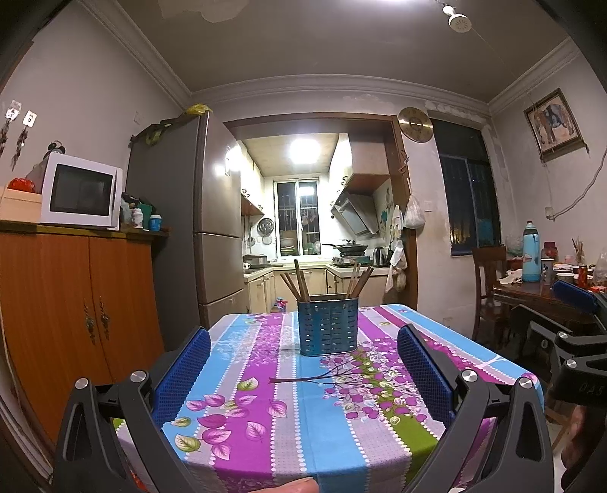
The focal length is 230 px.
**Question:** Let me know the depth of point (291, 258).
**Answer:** roughly 12.9 ft

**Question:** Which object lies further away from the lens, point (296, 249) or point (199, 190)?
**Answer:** point (296, 249)

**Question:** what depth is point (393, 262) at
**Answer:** roughly 5.9 ft

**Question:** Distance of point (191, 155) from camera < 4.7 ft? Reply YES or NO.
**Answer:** YES

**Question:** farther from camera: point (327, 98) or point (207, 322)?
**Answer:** point (327, 98)

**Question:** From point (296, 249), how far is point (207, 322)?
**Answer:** roughly 9.9 ft

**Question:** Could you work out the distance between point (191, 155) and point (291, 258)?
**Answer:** roughly 9.8 ft

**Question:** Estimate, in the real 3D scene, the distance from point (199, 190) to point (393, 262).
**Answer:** roughly 4.9 ft

